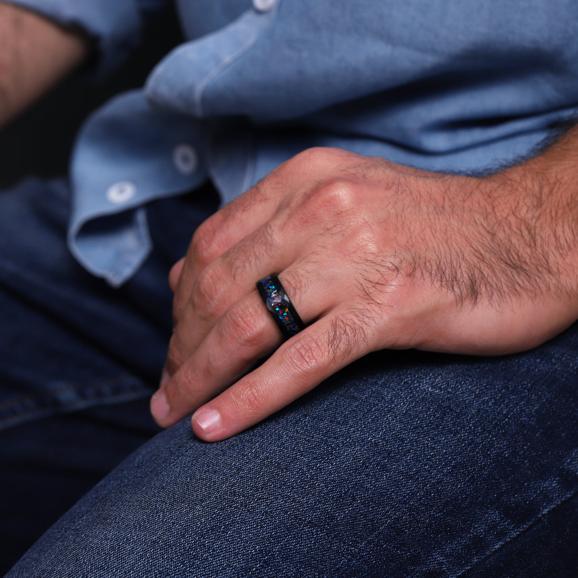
In the comparison between the spot at (429, 327) and the spot at (407, 21), the closer to the camera is the spot at (429, 327).
The black ring has a depth from the camera of 10.2 inches.
In this image, the depth of the spot at (203, 421) is roughly 10.1 inches.
Along the camera's viewing axis, the spot at (409, 491) is 9.6 inches out.
